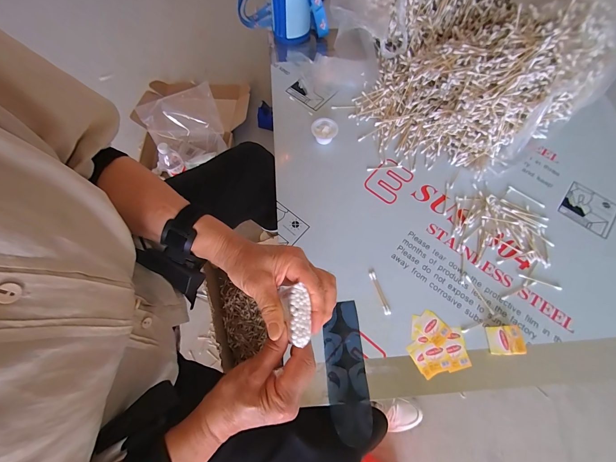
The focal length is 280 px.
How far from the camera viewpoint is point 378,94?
62.0 cm

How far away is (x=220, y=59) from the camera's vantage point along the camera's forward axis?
1629mm

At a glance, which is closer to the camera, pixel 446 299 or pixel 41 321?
pixel 41 321

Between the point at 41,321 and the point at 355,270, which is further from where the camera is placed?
the point at 355,270

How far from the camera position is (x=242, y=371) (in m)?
0.272

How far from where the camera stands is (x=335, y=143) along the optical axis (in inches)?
23.17

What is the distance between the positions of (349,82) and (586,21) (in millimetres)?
394

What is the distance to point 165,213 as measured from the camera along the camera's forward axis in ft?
0.982

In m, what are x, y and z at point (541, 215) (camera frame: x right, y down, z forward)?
(0.443, -0.029, 0.534)

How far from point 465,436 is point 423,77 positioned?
93.1 centimetres

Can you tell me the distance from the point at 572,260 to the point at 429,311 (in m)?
0.289

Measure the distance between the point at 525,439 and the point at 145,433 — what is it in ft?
3.276

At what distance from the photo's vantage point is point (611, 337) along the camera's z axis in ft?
1.508

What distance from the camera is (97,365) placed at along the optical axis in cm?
20.4

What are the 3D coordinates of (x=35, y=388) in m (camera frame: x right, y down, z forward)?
(-0.158, 0.092, 0.163)

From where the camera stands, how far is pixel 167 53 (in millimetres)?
1655

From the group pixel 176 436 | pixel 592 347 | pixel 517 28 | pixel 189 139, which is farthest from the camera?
pixel 189 139

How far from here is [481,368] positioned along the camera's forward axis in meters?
0.437

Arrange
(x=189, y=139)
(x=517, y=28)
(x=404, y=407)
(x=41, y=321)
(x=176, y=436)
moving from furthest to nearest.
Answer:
(x=189, y=139) → (x=404, y=407) → (x=517, y=28) → (x=176, y=436) → (x=41, y=321)

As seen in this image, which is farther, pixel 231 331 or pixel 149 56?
pixel 149 56

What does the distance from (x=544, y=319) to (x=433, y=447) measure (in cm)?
54.1

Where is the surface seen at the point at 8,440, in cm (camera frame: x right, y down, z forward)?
(-15.9, 11.1, 14.8)

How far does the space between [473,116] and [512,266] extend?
0.280m
